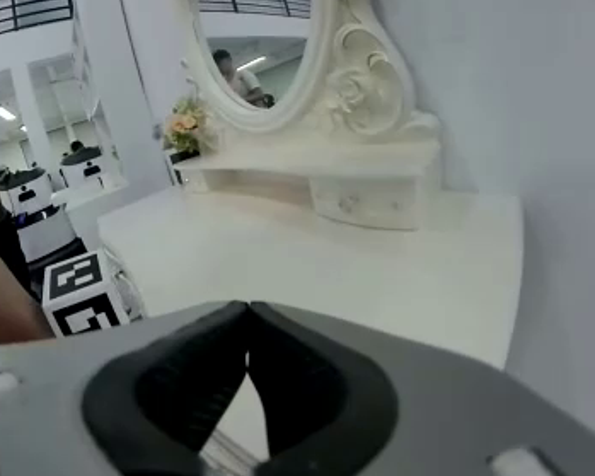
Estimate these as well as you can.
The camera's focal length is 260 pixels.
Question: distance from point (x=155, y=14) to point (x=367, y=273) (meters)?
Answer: 1.184 m.

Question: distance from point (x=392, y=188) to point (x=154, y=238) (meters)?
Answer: 0.464 m.

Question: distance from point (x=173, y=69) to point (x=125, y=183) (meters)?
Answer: 0.732 m.

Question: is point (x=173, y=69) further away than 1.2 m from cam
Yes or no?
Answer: No.

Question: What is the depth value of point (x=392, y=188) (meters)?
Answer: 0.322 m.

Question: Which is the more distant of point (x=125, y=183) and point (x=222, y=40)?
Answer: Point (x=125, y=183).

